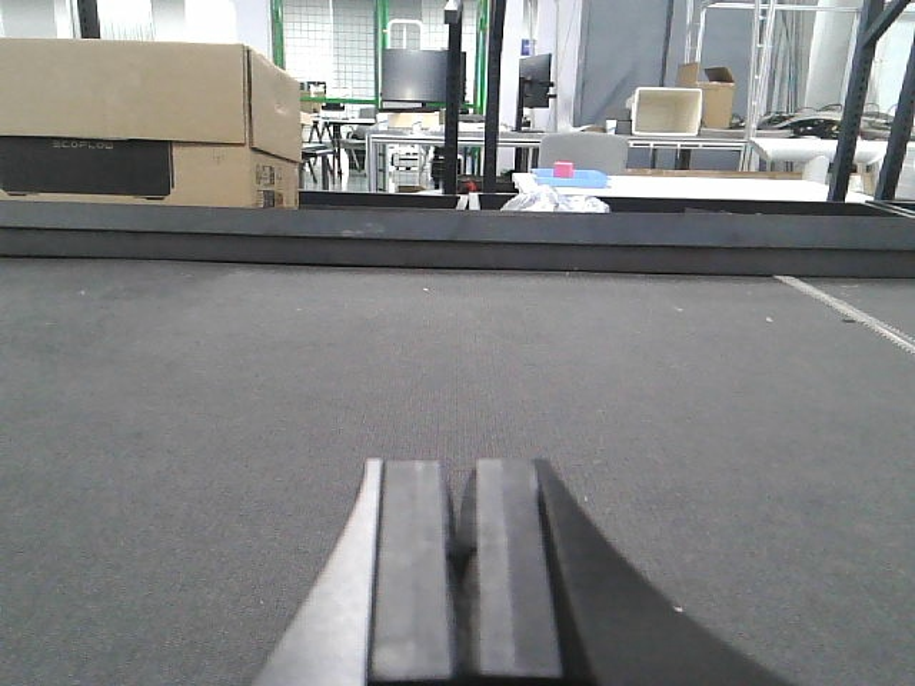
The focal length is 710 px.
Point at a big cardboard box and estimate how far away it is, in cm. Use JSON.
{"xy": [106, 120], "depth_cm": 93.5}
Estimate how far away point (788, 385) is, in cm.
61.3
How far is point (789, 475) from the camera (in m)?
0.47
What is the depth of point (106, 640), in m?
0.32
